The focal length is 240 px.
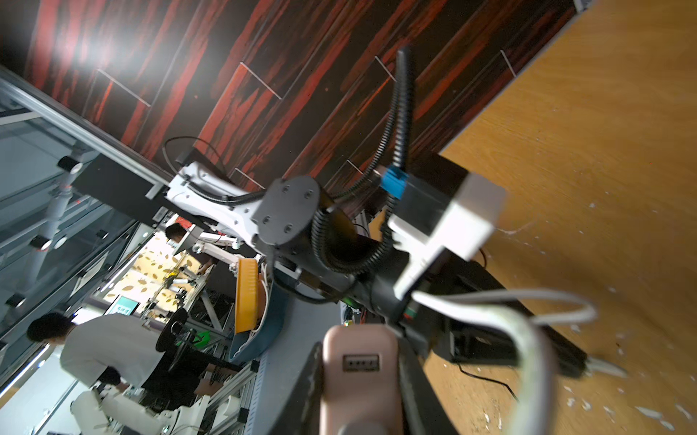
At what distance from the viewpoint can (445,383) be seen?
0.331m

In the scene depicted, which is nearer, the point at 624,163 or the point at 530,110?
the point at 624,163

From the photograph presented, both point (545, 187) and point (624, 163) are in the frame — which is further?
point (545, 187)

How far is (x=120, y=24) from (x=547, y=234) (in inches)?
34.14

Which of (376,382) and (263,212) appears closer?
(376,382)

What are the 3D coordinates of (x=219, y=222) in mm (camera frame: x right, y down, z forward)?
(-171, 8, 311)

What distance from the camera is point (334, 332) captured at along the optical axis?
8.3 centimetres

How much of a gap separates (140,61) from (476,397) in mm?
854

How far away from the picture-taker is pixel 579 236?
30.5cm

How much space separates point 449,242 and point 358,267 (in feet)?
0.250

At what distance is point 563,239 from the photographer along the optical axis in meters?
0.317

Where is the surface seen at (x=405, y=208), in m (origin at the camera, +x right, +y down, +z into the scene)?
(0.029, -0.004, 0.133)

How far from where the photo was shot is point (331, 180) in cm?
73.6

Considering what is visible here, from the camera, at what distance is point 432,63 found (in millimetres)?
608

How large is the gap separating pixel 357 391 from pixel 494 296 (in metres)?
0.118

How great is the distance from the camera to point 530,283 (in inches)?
12.50

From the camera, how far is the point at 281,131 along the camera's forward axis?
25.52 inches
